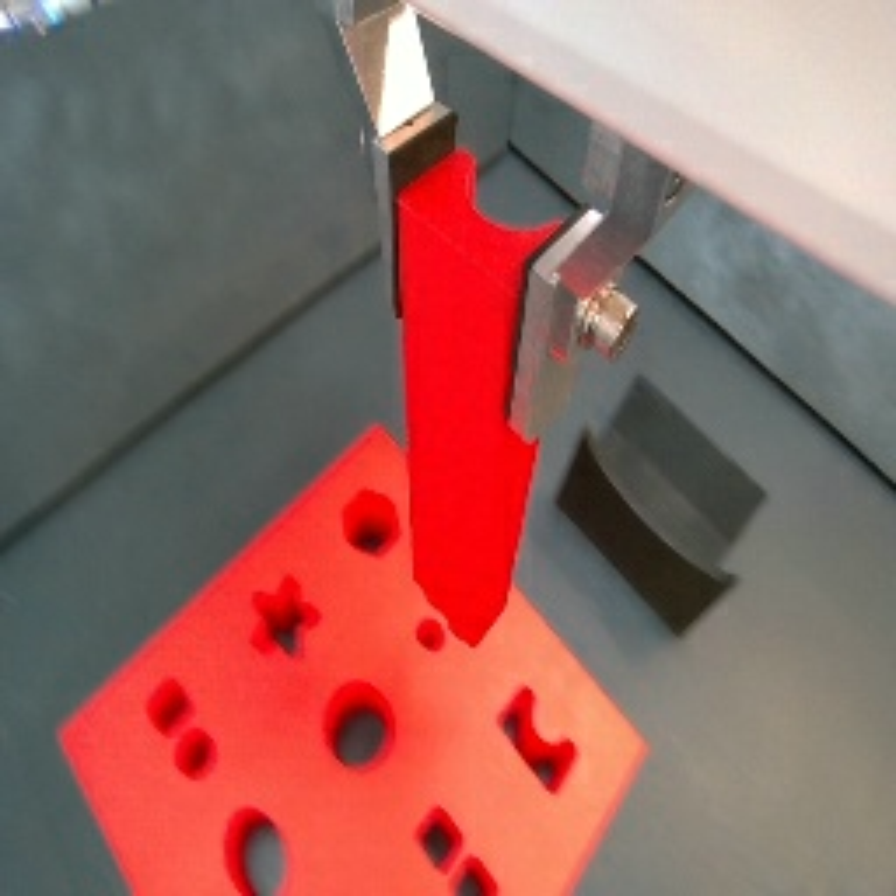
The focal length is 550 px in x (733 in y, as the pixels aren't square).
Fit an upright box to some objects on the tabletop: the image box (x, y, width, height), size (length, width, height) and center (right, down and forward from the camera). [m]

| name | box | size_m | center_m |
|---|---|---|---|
| black curved block | [556, 378, 207, 256] | [0.114, 0.111, 0.062] | [0.162, 0.023, 0.410] |

